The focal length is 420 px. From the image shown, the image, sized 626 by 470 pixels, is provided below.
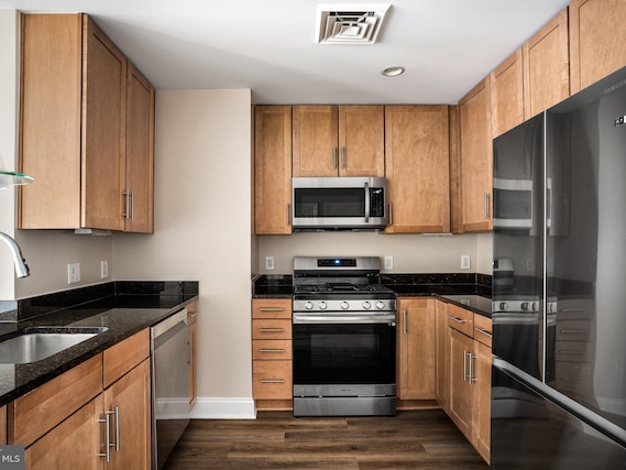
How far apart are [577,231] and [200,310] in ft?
7.94

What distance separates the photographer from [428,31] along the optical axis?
2260 mm

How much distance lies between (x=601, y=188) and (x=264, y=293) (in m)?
2.38

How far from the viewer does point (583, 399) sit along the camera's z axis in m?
1.29

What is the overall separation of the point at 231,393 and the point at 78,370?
1.78m

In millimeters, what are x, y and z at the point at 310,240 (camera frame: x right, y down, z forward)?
(-22, 48, 3691)

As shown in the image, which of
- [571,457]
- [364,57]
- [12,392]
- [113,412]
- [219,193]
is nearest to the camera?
[12,392]

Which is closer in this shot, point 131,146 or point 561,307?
point 561,307

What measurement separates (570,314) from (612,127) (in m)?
0.57

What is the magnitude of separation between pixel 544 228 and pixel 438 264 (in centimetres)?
231

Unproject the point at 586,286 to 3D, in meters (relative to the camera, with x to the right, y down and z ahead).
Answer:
(0.81, 0.15, 1.27)

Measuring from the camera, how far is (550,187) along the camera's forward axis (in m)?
1.45

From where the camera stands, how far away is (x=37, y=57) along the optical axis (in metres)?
1.98

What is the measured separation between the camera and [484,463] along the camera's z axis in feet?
8.04

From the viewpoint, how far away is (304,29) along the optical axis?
2.20m

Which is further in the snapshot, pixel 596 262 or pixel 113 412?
pixel 113 412

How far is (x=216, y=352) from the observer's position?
9.91 ft

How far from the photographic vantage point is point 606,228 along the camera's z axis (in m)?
1.20

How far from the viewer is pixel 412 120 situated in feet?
11.3

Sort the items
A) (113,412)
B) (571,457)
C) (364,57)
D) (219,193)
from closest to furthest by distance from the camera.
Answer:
(571,457)
(113,412)
(364,57)
(219,193)

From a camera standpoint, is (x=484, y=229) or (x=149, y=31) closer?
(x=149, y=31)

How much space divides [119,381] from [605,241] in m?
1.79

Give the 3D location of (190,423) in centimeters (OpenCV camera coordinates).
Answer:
(-86, 132, 293)
